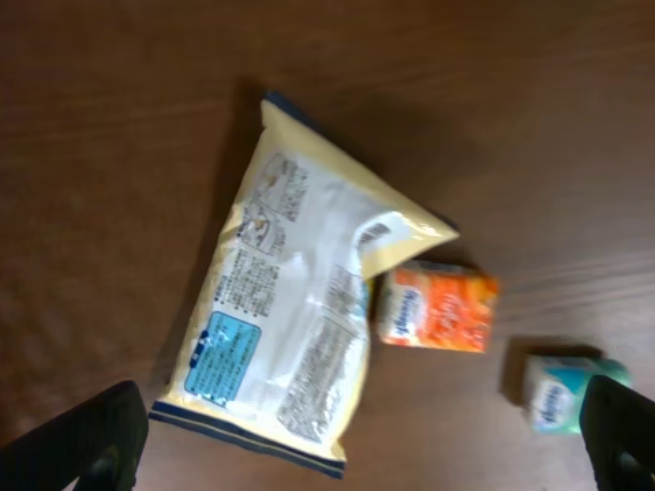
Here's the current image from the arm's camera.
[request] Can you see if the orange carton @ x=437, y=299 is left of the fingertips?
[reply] no
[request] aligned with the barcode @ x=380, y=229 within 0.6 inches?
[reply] no
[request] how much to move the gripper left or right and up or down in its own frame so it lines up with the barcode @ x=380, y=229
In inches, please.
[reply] 0.3 inches to the right, 1.1 inches down
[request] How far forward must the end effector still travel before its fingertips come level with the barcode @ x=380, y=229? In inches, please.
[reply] 6.1 inches
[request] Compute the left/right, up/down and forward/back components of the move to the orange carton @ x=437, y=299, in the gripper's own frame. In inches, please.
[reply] 1.8 inches to the right, 3.4 inches down, 6.9 inches forward
